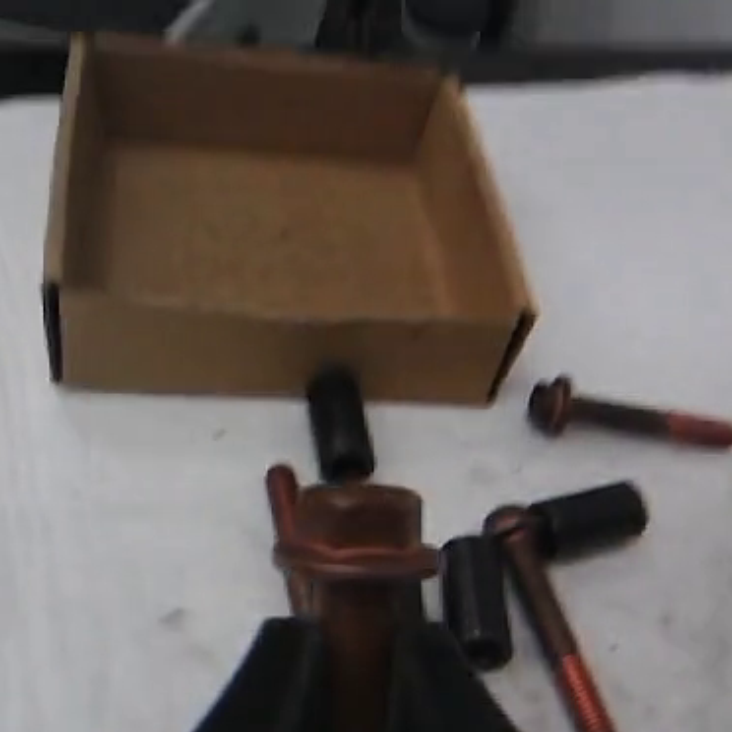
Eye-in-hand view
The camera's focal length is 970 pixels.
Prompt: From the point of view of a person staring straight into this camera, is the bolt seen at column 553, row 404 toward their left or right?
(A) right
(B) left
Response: (B) left

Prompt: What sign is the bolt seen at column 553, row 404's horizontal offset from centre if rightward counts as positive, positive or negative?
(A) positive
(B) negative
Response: (A) positive

